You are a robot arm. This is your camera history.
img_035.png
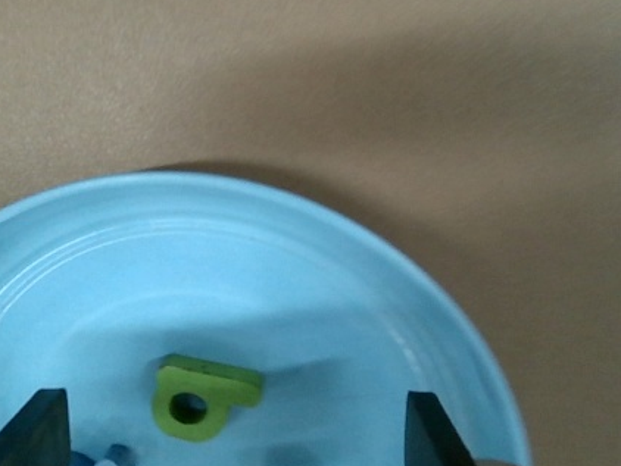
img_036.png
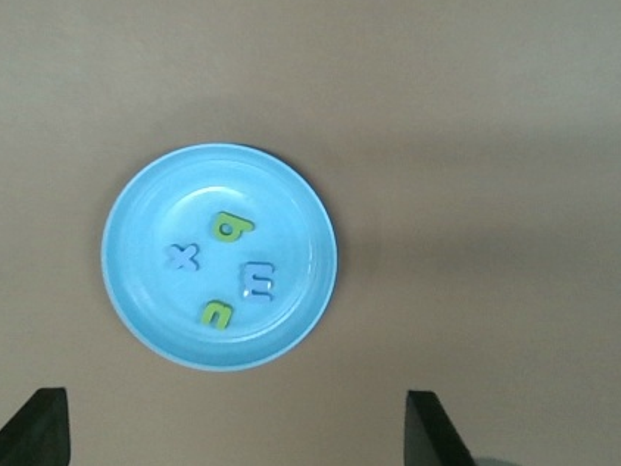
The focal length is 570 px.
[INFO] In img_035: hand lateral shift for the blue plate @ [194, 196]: 1.1 cm left
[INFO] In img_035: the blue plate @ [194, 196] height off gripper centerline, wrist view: 6.6 cm up
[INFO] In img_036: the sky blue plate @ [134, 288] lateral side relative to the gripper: left
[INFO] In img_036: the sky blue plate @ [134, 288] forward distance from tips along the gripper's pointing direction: 33.9 cm
